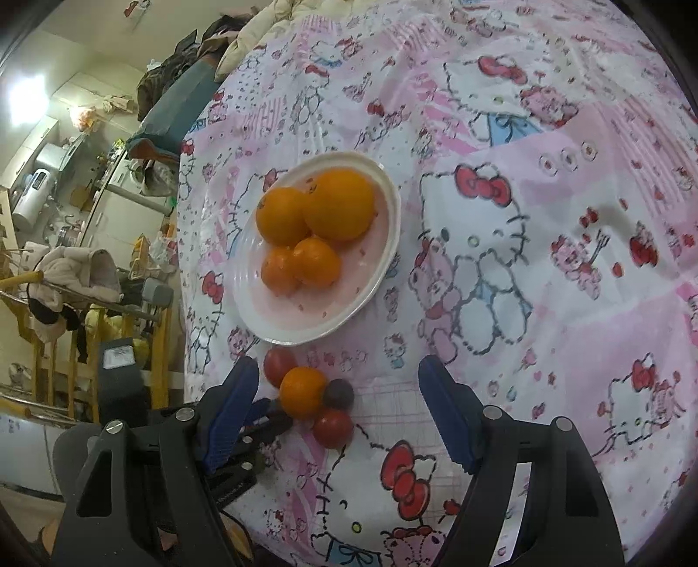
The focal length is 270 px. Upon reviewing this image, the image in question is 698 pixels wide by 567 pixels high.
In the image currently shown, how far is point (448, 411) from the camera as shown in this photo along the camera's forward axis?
0.078m

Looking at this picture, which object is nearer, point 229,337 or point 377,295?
point 377,295

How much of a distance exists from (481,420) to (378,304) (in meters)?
0.140

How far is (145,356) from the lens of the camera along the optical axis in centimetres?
143.9

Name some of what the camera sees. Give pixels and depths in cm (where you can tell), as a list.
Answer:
- white plate [349, 292]
- pink Hello Kitty cloth [524, 218]: 14.5 cm

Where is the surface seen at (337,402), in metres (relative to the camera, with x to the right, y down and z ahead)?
(-0.001, 0.084, 0.191)

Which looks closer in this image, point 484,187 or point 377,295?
point 484,187

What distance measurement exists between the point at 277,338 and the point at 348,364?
0.214 ft

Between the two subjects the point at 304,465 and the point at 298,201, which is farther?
the point at 298,201

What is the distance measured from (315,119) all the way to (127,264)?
2374mm

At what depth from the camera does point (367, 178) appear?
22.7 centimetres

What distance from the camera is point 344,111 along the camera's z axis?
11.14 inches

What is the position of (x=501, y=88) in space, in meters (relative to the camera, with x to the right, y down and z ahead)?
(0.154, -0.190, 0.163)

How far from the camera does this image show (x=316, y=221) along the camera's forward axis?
0.705 feet

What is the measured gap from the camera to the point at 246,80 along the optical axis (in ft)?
1.430

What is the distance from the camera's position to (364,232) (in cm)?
23.2

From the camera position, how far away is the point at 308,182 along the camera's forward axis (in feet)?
0.922

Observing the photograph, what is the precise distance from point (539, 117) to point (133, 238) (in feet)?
8.958
